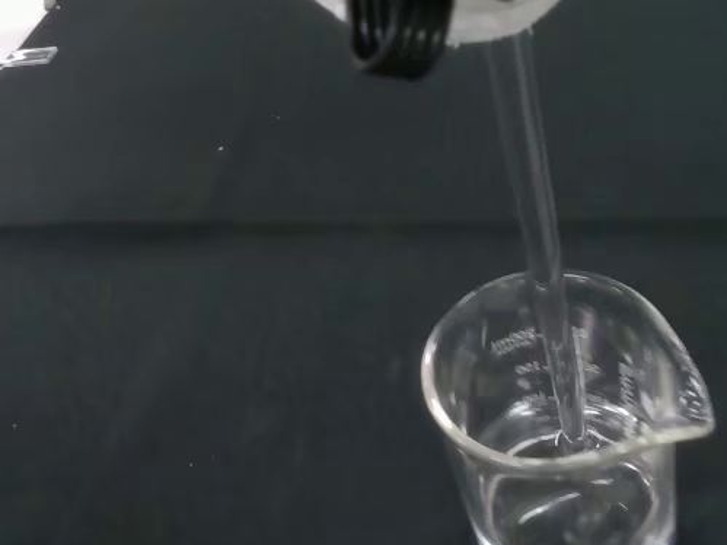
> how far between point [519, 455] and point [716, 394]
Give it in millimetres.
85 mm
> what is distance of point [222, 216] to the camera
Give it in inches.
19 in
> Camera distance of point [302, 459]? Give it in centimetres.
36 cm
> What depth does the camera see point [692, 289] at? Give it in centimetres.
37 cm
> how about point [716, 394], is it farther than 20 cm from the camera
yep
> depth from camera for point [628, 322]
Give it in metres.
0.26 m
